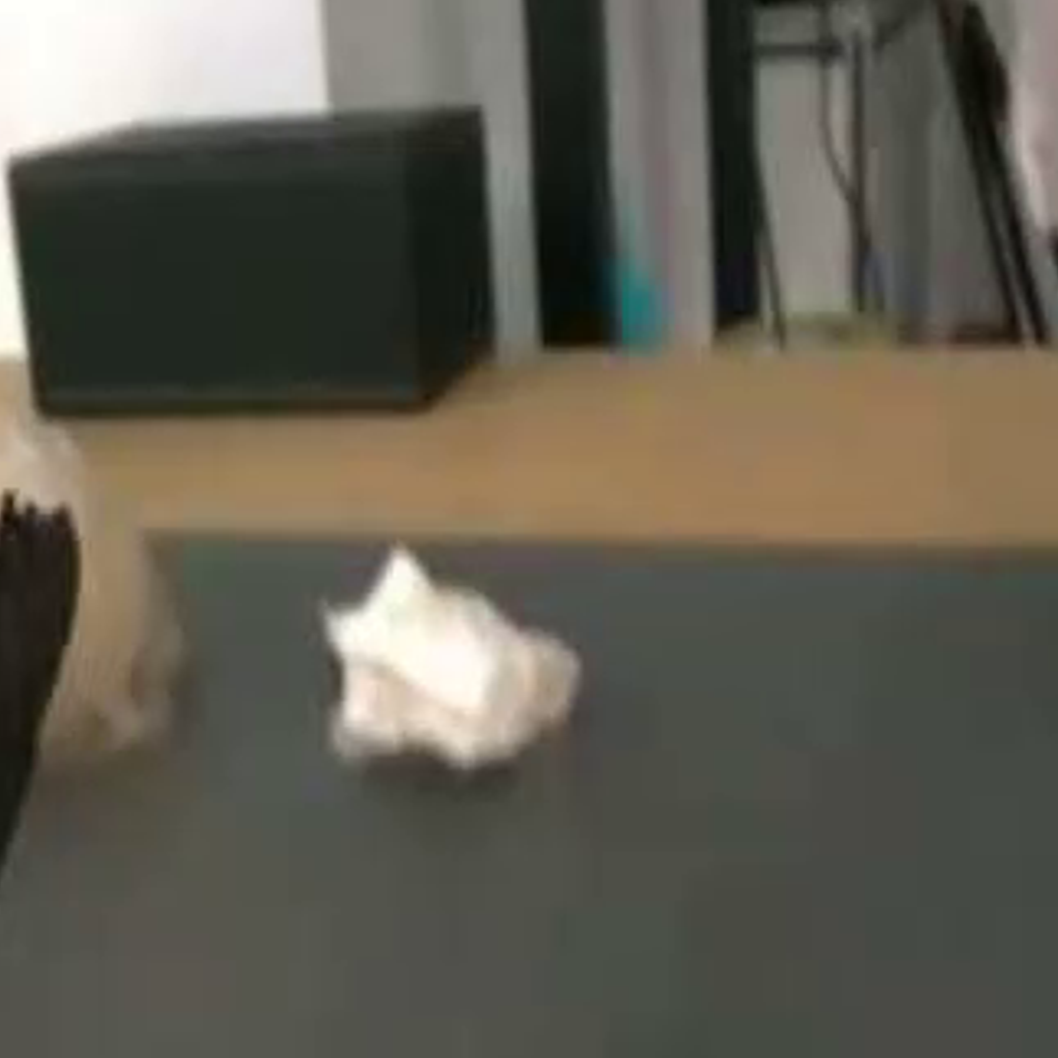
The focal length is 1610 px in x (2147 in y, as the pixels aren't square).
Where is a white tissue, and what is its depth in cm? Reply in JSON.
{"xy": [456, 686], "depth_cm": 43.6}
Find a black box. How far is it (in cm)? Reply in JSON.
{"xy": [302, 260], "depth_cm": 72.4}
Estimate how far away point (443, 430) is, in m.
0.718
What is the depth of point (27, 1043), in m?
0.355
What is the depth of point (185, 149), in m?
0.737
